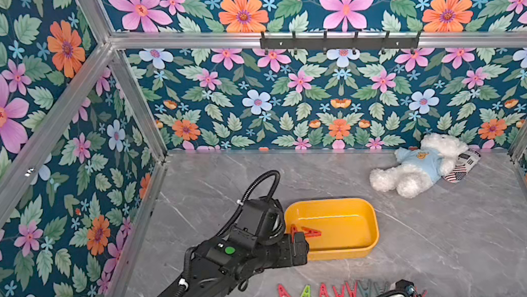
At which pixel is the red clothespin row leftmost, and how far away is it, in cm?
(283, 292), 91.9 cm
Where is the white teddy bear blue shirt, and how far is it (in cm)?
(417, 168), 108.0 cm
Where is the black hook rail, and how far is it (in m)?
(295, 42), 0.938 m
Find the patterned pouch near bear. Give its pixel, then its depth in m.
(466, 160), 1.159 m
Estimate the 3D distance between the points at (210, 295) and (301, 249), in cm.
24.7
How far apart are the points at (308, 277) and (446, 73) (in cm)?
68.1
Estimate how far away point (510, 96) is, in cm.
110.2
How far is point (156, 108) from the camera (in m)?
1.134
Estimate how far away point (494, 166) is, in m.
1.199
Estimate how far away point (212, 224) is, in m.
1.059
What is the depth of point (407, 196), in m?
1.006
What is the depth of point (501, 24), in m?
0.933
